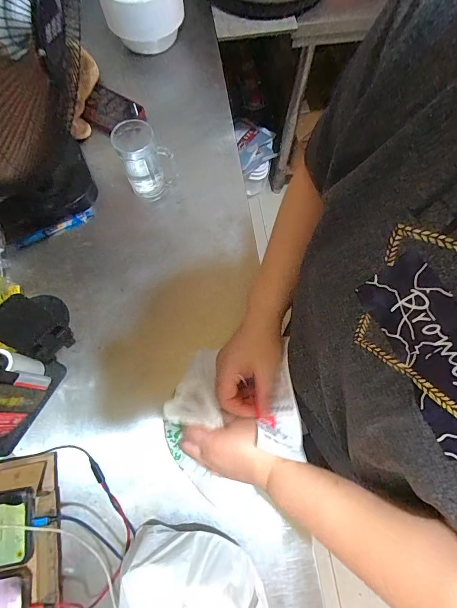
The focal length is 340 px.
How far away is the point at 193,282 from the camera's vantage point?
1.946 feet

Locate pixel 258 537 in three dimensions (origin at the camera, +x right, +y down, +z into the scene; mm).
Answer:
(42, 324, 474)

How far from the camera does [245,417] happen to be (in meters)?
0.389

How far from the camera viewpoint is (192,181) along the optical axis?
2.221ft

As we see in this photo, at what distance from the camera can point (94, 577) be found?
462 millimetres

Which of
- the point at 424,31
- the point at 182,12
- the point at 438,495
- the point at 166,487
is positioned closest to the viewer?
the point at 424,31

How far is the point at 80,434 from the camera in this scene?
0.523m

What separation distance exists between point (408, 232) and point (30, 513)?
1.594 ft

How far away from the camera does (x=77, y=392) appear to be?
1.784ft

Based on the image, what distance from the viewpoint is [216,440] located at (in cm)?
38.0

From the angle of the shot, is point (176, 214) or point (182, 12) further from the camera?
point (182, 12)

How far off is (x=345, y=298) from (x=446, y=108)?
0.130 metres

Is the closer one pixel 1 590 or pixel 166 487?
pixel 1 590

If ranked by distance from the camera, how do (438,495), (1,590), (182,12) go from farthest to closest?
(182,12)
(1,590)
(438,495)

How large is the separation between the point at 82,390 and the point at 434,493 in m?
0.488

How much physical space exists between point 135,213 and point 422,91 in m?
0.544

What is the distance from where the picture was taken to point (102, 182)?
0.672m

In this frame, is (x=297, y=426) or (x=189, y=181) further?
(x=189, y=181)

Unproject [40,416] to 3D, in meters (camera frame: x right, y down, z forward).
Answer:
(-0.291, 0.175, 0.530)

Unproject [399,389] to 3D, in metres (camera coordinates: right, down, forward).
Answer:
(0.119, 0.060, 0.238)

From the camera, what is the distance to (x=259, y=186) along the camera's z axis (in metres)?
1.766

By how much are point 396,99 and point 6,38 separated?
1.656 ft

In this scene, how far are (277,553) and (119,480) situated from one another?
0.244 metres
